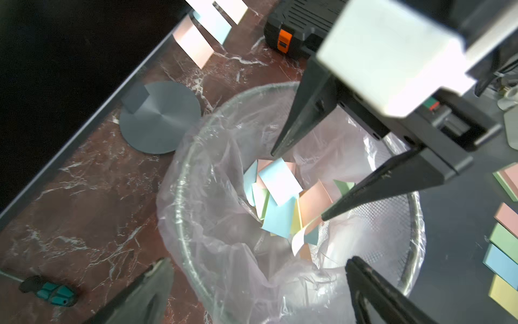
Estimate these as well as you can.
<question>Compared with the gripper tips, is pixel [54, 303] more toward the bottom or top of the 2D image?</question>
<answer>Bottom.</answer>
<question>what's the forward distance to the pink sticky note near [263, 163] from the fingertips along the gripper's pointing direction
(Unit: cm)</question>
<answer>Roughly 24.1 cm.</answer>
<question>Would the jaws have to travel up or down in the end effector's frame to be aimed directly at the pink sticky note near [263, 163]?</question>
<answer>Down.</answer>
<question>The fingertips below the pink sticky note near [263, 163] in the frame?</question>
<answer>Yes.</answer>
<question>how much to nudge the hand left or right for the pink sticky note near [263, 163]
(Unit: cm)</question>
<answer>Right 1.0 cm.</answer>
